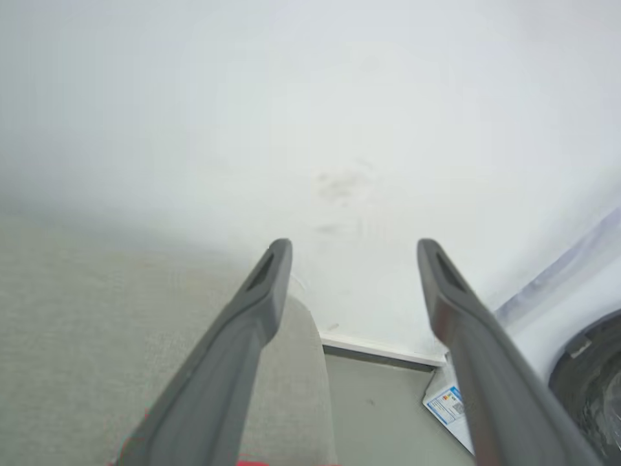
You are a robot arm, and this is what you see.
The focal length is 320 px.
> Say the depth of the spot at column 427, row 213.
56.7 cm
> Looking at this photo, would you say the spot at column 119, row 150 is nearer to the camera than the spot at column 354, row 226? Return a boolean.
true
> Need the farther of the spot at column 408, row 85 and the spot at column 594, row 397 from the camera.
the spot at column 594, row 397
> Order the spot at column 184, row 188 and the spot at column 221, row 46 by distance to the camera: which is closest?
the spot at column 221, row 46
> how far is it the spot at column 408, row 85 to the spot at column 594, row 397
69.2 cm
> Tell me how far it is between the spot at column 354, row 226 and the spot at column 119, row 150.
38.0 cm
